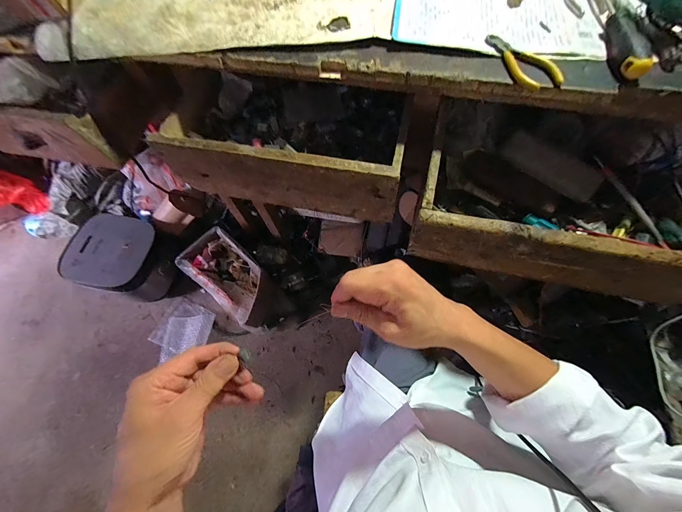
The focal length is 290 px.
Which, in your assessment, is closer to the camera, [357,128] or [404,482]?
[404,482]

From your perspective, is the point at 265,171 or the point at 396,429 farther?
the point at 265,171

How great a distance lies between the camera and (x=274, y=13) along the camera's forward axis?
0.43m

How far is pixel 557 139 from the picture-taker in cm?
46.4

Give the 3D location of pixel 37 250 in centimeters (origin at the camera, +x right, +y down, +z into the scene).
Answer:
(-133.1, -2.5, 127.4)

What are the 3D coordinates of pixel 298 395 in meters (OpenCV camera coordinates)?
(-0.147, 0.480, 1.000)

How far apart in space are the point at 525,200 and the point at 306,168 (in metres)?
0.36

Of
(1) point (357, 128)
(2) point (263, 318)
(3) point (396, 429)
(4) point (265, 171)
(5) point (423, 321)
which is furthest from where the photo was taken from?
(2) point (263, 318)

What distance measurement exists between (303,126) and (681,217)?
57.7 centimetres

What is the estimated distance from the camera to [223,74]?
51.8 centimetres

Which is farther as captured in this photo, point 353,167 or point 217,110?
point 217,110

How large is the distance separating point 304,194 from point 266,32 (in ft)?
0.76

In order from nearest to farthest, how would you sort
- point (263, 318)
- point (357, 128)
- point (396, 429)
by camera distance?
1. point (396, 429)
2. point (357, 128)
3. point (263, 318)

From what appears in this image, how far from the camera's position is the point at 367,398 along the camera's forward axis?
1.623 ft

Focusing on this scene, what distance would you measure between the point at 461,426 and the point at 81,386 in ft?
4.30

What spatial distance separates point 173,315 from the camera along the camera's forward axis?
111.8 centimetres

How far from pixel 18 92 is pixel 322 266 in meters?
0.84

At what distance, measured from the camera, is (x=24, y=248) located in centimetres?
127.5

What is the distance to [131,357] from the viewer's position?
106.6 centimetres

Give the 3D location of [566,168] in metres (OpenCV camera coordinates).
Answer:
(0.358, -0.138, 0.460)

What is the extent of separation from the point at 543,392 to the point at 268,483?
932 millimetres

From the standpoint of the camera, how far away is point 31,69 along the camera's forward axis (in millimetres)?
478

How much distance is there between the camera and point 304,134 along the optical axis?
1.635 ft
